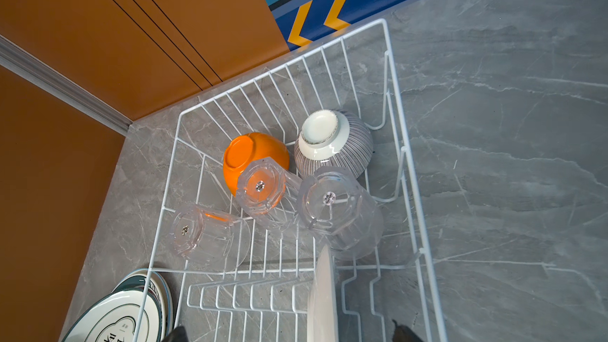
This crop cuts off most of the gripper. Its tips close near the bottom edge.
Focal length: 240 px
Prompt: Is the orange bowl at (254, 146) still farther away than 18 inches along the line the tool tip is pointing?
Response: No.

Prompt: is the orange bowl more right than the gripper fingers
Response: No.

Prompt: What's the approach-axis offset to the dish rack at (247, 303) from the fingertips, in inches?
Response: 7.8 inches.

Prompt: Exercise: find the lateral displacement from the fingertips to the dish rack. (in inches)
Response: Left 2.4 inches.

